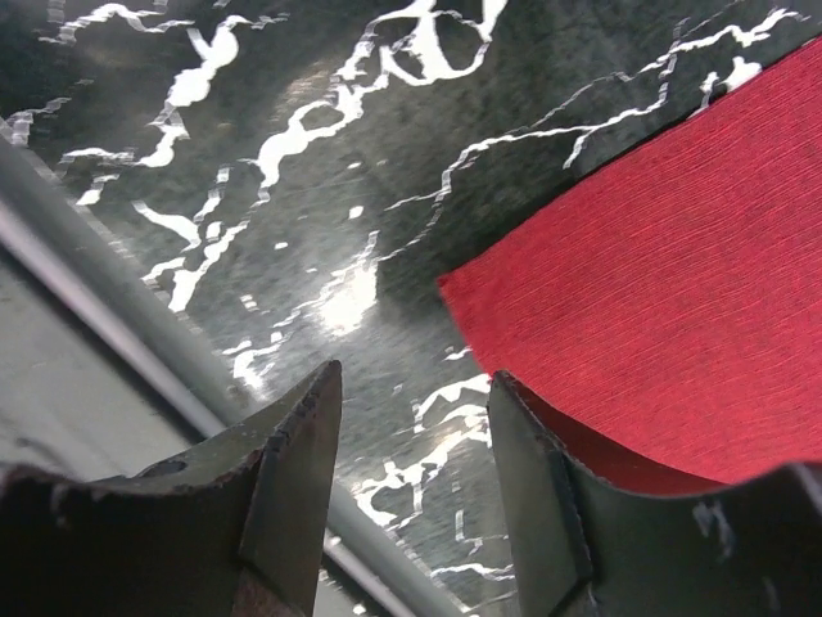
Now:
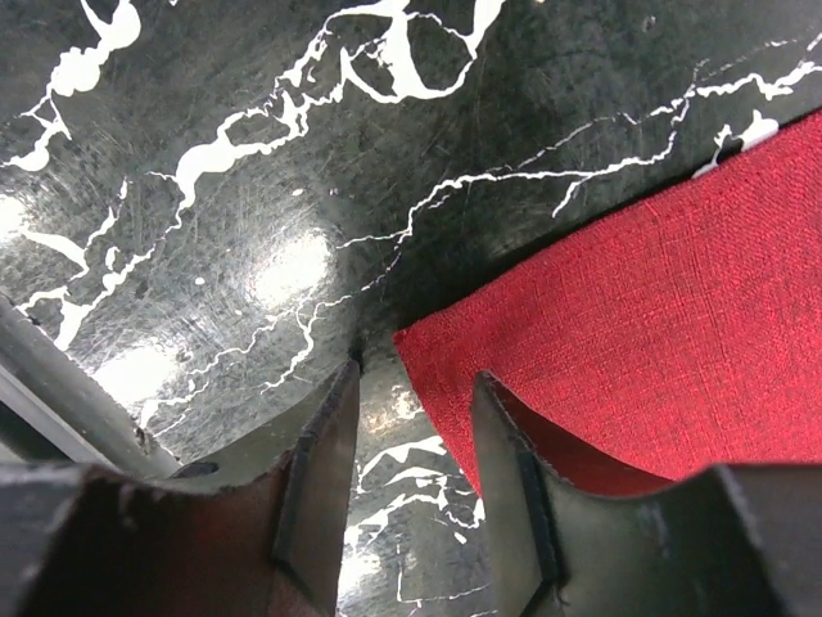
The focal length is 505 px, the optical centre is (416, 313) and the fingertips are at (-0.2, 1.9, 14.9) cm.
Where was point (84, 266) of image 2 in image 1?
[194, 239]
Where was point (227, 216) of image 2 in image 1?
[301, 189]
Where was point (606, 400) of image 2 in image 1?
[633, 333]
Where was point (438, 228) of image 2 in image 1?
[470, 185]
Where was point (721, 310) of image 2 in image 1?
[728, 239]
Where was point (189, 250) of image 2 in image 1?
[273, 219]
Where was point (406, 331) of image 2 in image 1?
[447, 277]
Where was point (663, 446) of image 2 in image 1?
[693, 376]
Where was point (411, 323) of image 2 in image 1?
[452, 269]
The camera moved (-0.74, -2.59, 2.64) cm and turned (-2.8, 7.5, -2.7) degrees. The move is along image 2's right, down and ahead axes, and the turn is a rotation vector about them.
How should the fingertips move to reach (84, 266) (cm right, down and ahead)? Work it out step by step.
Same point in image 1: (194, 239)
Lens distortion: small
With the camera's turn undone = (194, 239) rotated by (2.8, -7.5, 2.7) degrees = (112, 195)
Shift in y = 195 - 266 = -71 px
Pixels from centre = 195 - 313 = -118 px
Depth = (focal length * move down - pixels from centre * move ahead) / shift = (505 * (-2.59) - (-118) * 2.64) / (-71) = (-1307.95 - (-311.52)) / (-71) = -996.43 / (-71) = 14.0 cm
Right of the camera = (x - centre x) * depth / focal length = (84 - 416) * 14.0 / 505 = -9.2 cm
Down from the camera = (y - centre y) * depth / focal length = (266 - 313) * 14.0 / 505 = -1.3 cm
From the fingertips = (right, down, depth) - fingertips = (-9.2, -1.3, 14.0) - (-0.2, 1.9, 14.9) = (-9.0, -3.2, -0.9) cm
Between the fingers? no
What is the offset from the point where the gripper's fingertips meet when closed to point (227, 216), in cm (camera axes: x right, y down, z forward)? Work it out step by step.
Same point in image 1: (301, 189)
Lens distortion: small
With the camera's turn undone = (301, 189) rotated by (2.8, -7.5, 2.7) degrees = (234, 150)
Shift in y = 150 - 216 = -66 px
Pixels from centre = 150 - 313 = -163 px
Depth = (focal length * move down - pixels from centre * move ahead) / shift = (505 * (-2.59) - (-163) * 2.64) / (-66) = (-1307.95 - (-430.32)) / (-66) = -877.63 / (-66) = 13.3 cm
Right of the camera = (x - centre x) * depth / focal length = (227 - 416) * 13.3 / 505 = -5.0 cm
Down from the camera = (y - centre y) * depth / focal length = (216 - 313) * 13.3 / 505 = -2.6 cm
From the fingertips = (right, down, depth) - fingertips = (-5.0, -2.6, 13.3) - (-0.2, 1.9, 14.9) = (-4.8, -4.5, -1.6) cm
Between the fingers? no
